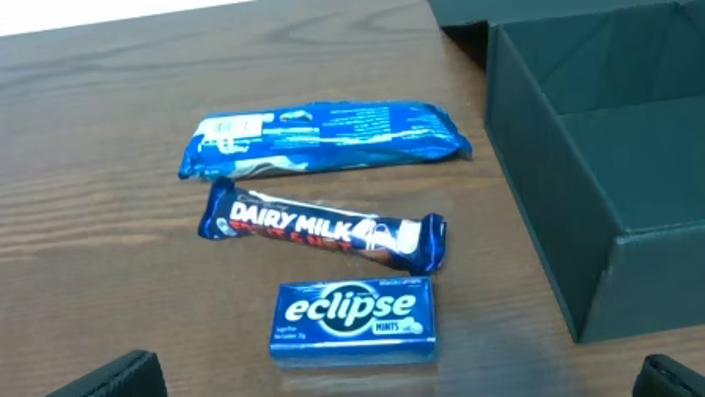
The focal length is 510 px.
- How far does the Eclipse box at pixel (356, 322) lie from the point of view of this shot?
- 238 mm
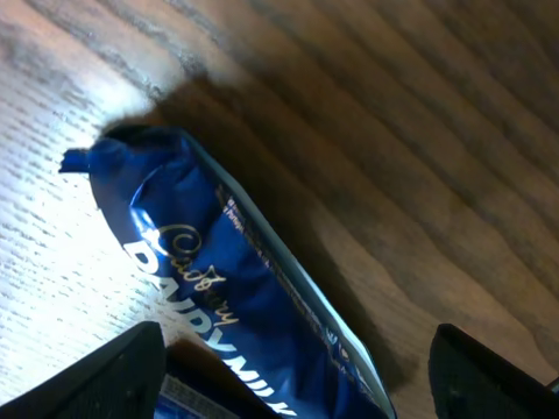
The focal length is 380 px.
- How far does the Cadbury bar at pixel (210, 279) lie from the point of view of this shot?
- 95 mm
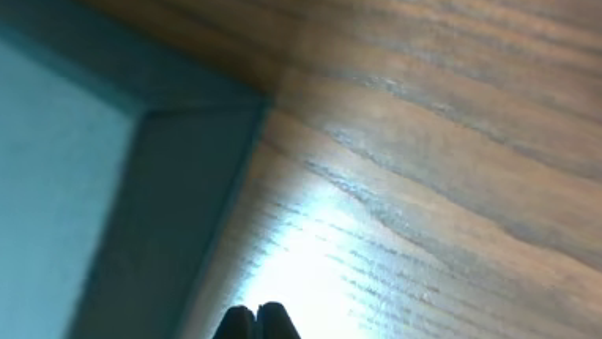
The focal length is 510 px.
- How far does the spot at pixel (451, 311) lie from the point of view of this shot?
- 190 mm
